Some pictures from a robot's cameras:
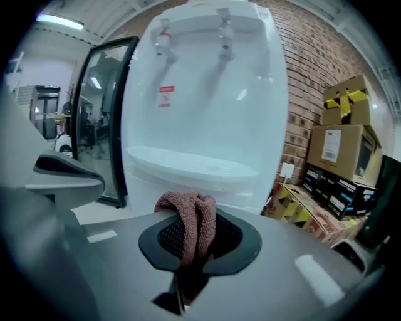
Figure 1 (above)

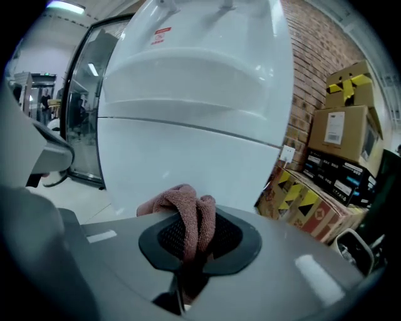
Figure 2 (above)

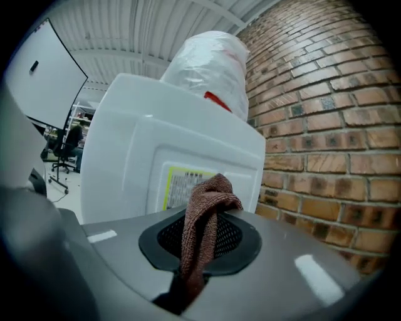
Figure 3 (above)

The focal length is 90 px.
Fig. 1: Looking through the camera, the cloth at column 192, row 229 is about 6.7 centimetres away.
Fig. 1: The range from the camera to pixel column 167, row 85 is 15.0 centimetres.
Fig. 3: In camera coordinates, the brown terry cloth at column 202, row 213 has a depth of 6.9 centimetres.
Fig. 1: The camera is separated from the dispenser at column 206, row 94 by 13.9 centimetres.
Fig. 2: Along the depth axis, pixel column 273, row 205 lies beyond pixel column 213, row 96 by 31.6 centimetres.
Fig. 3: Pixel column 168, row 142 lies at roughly 9.2 centimetres from the camera.
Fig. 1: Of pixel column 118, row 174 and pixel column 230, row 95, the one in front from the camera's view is pixel column 230, row 95.
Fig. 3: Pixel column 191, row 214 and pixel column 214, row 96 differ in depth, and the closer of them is pixel column 191, row 214.
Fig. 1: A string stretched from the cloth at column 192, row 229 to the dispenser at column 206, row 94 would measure 18.0 centimetres.
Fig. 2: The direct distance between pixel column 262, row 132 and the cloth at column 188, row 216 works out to 10.0 centimetres.
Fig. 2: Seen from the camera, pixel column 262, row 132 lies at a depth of 7.9 centimetres.
